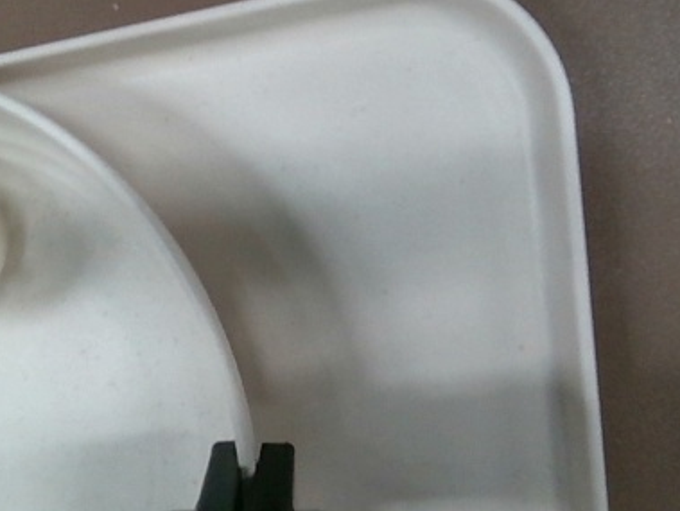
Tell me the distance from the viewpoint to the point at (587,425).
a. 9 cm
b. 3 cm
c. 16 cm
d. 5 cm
c
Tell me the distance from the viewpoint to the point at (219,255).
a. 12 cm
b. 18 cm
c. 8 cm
b
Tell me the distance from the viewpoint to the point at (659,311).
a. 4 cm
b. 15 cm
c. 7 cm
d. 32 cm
b
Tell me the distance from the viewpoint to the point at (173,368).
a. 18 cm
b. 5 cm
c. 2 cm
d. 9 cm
a
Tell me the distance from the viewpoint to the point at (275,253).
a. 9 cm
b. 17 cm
b
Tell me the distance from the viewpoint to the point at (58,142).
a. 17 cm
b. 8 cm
a
